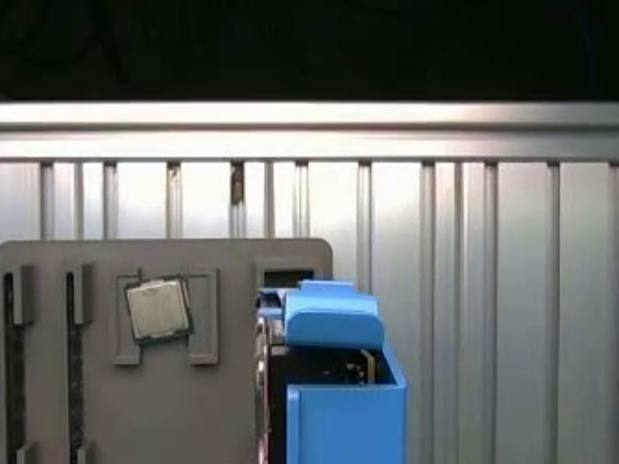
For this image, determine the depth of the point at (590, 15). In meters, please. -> Its depth is about 1.298 m.
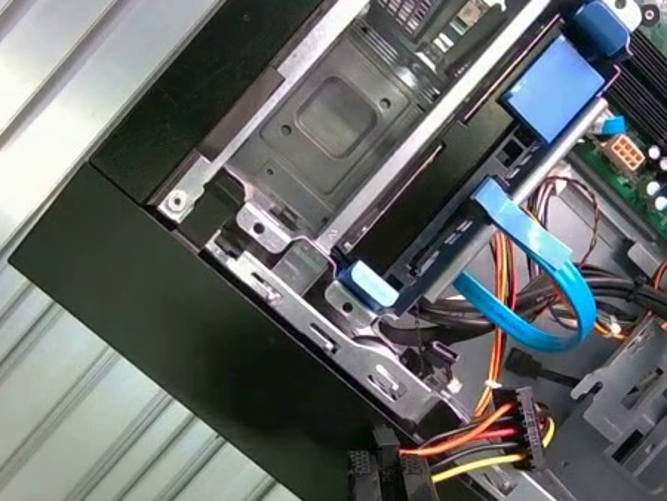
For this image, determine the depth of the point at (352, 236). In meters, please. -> Its depth is about 0.182 m.
